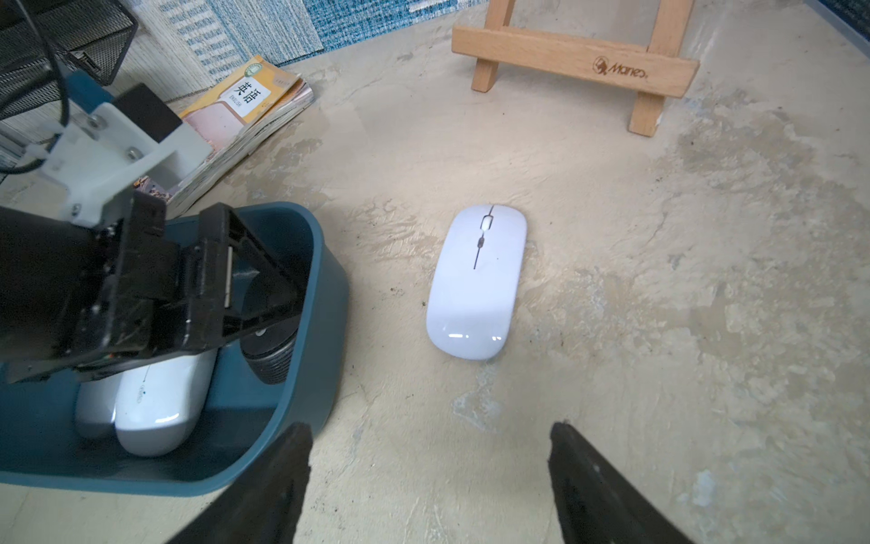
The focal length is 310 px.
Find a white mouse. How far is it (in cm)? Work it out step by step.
Pixel: (472, 295)
Edges: (460, 357), (491, 205)
Size in the image = √((491 − 460)² + (357 − 205)²) = 155 px
Actual size ≈ 10.7 cm
Distance from the camera = focal length × actual size / size in the image = 310 × 10.7 / 155 = 21.4 cm
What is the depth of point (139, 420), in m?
0.212
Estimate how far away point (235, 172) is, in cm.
37.0
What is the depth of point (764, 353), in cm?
16.9
